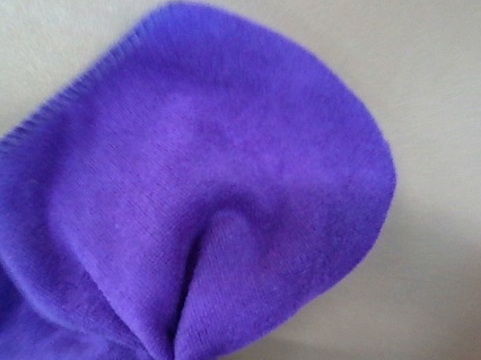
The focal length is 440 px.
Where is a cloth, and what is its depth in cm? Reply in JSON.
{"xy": [204, 183], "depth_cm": 16.9}
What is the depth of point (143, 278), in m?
0.160
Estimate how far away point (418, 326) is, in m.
0.204
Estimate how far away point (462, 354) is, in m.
0.207
